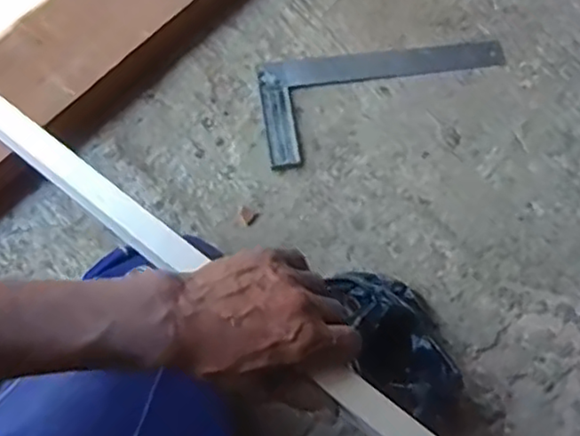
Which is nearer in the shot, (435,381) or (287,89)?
(435,381)

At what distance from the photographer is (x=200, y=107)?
0.89 metres

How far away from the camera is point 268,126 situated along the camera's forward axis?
0.88 meters

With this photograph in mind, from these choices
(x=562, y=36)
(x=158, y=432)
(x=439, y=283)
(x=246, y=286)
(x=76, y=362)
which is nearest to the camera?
(x=76, y=362)

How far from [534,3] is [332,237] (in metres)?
0.48

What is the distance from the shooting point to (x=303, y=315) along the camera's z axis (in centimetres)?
43.5

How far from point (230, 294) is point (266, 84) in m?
0.52

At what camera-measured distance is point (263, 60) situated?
3.001ft

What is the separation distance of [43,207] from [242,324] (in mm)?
513

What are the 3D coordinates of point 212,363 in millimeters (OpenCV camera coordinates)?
(-50, 90, 422)

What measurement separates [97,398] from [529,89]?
697mm

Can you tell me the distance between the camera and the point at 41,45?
817 mm

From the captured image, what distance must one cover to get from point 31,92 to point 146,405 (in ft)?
1.45

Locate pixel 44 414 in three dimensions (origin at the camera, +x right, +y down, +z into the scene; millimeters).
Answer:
(-204, 161, 550)

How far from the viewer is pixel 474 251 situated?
0.85 meters

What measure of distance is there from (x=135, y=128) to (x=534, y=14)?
0.60 meters

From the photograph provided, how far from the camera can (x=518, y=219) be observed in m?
0.87

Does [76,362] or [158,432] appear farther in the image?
[158,432]

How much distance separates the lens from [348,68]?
92.2cm

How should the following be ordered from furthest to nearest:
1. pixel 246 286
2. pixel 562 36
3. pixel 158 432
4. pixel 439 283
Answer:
pixel 562 36 > pixel 439 283 > pixel 158 432 > pixel 246 286

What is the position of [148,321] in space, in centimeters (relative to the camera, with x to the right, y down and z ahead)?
(-8.8, 6.3, 40.9)

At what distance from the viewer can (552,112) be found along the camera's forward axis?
3.013ft
